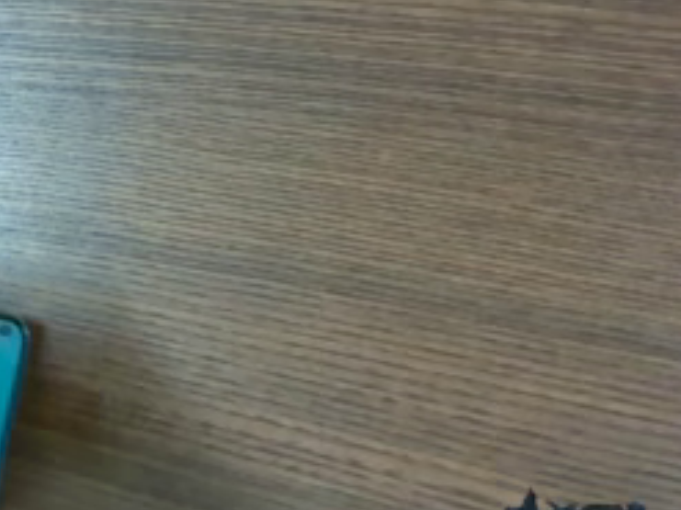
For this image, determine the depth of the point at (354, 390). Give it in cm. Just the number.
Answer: 25.6
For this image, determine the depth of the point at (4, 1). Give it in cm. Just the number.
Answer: 27.6
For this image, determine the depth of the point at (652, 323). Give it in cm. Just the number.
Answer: 25.1
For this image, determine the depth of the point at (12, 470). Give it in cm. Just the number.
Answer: 26.3
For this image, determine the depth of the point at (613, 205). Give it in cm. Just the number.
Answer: 25.4
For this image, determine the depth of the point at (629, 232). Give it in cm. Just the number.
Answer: 25.3
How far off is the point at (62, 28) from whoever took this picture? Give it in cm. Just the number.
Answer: 27.3
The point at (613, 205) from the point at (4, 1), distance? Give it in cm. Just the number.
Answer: 19.3
